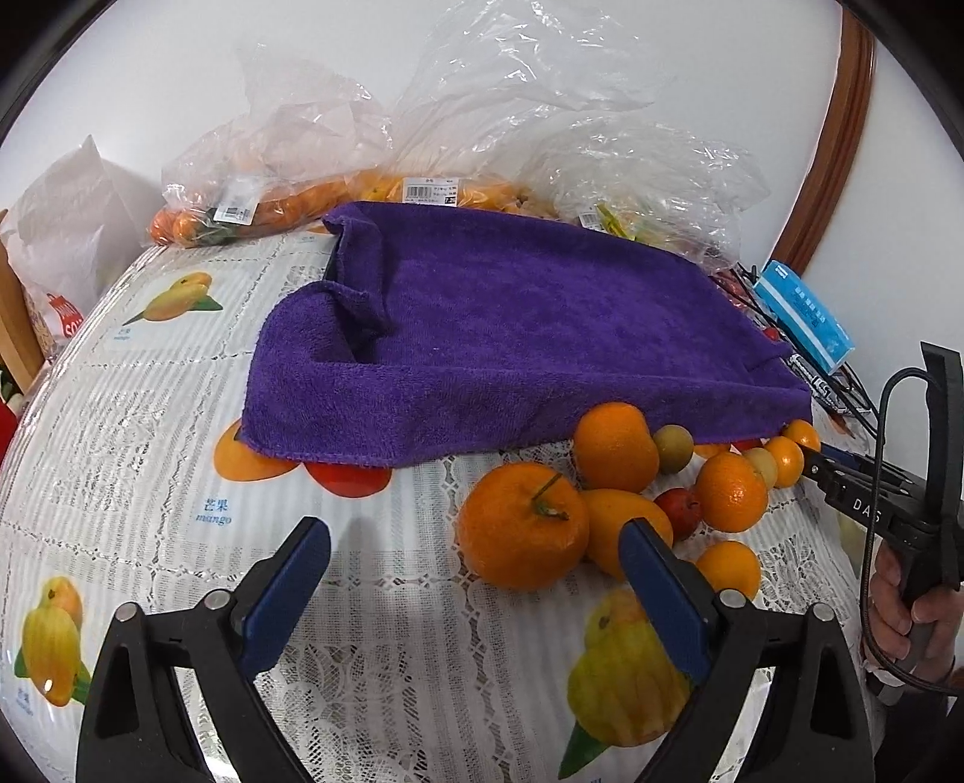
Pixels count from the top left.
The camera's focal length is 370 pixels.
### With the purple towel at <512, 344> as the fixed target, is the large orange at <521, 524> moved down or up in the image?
Up

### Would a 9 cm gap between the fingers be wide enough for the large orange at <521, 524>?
Yes

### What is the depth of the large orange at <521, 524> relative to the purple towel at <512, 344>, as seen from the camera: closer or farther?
Closer

